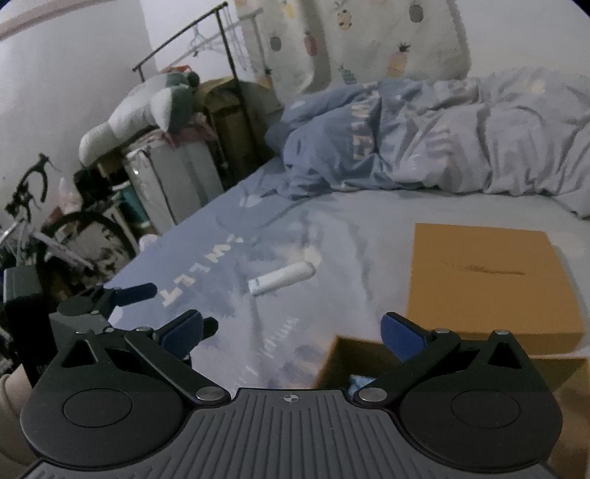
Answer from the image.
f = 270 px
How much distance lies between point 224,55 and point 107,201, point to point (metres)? 1.12
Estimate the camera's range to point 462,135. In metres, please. 0.59
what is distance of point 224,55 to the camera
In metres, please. 1.34
